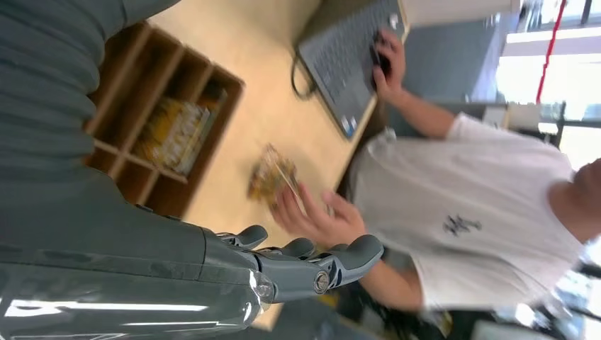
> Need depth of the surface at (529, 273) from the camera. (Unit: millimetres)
638 millimetres
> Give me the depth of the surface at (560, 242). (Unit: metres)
0.638 metres
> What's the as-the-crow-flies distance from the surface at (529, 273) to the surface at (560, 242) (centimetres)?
8.9 centimetres
